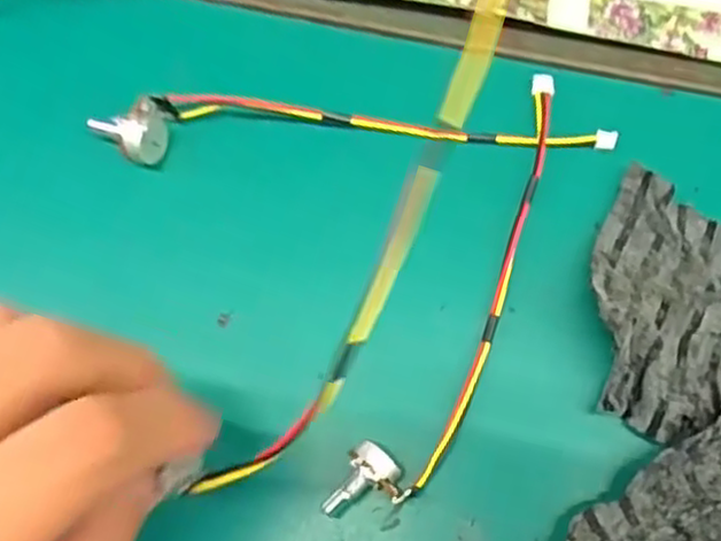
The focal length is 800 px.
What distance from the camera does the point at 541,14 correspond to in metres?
0.286

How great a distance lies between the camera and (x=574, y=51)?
28.9 cm

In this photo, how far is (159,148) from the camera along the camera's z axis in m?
0.287

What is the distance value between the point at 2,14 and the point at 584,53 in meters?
0.211

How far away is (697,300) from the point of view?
0.247 meters

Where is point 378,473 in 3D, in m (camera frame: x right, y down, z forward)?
(0.006, 0.060, 0.233)

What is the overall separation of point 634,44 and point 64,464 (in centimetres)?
23.0

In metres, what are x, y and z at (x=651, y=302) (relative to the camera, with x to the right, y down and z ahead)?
(0.096, 0.010, 0.252)

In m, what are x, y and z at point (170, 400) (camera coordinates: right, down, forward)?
(-0.041, 0.029, 0.183)

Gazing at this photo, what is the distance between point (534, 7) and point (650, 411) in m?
0.149

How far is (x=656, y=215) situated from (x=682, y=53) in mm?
65

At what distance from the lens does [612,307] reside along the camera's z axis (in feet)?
0.764

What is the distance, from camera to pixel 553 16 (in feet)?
0.939

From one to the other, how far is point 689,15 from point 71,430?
248 millimetres

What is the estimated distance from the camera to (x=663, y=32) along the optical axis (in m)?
0.282

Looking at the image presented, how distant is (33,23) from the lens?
1.035ft

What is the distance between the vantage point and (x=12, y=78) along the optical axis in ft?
1.045
